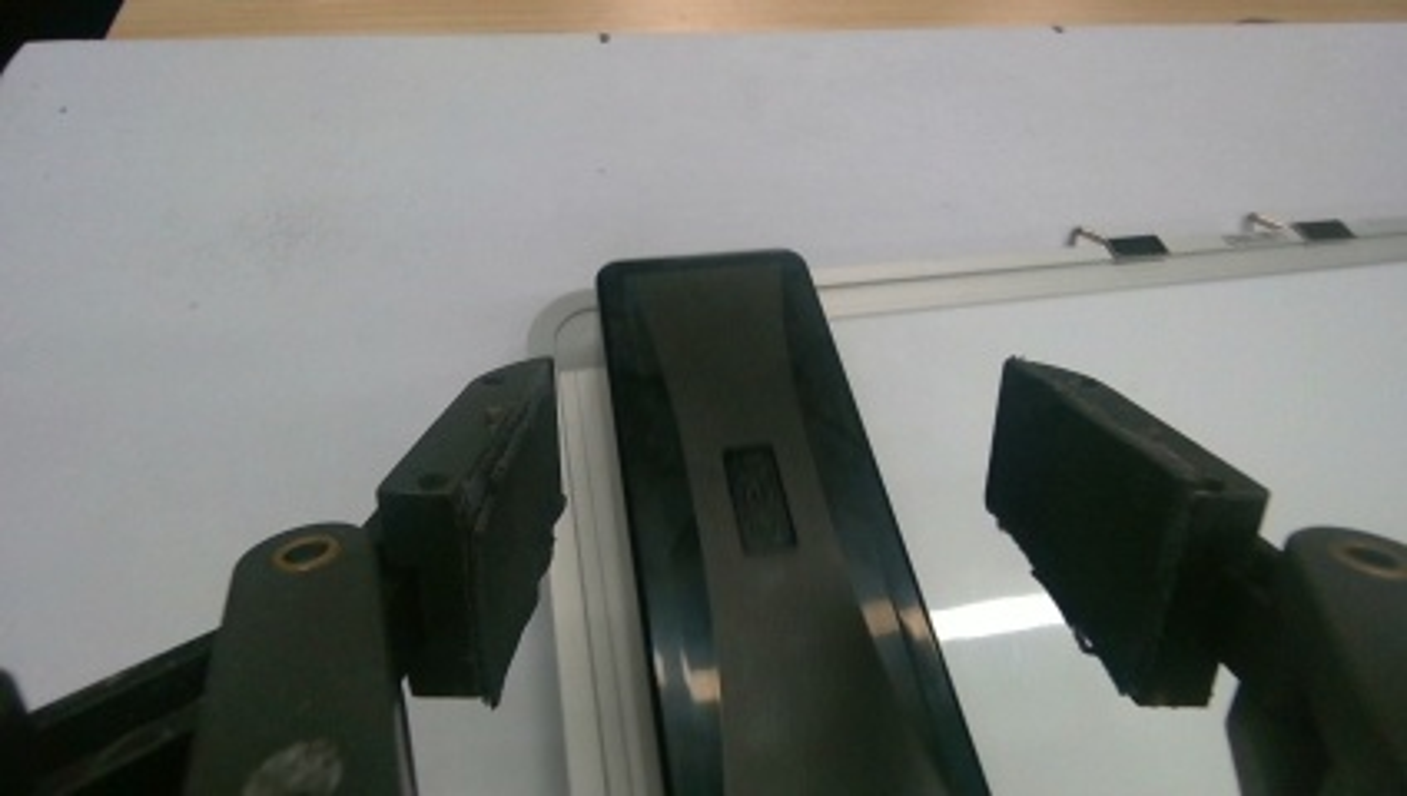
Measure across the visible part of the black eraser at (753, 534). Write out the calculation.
True size ≈ 4.9 cm
Endpoints: (630, 556), (892, 511)
Size in the image = sqrt((892 - 630)^2 + (556 - 511)^2) = 266 px
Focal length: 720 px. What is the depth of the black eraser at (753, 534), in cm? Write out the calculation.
Depth = focal length * true size / size in the image = 720 * 4.9 / 266 = 13.3 cm
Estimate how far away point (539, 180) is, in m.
0.23
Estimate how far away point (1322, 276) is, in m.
0.23
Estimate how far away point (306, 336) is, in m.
0.19
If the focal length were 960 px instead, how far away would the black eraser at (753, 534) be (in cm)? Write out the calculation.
Depth = focal length * true size / size in the image = 960 * 4.9 / 266 = 17.7 cm
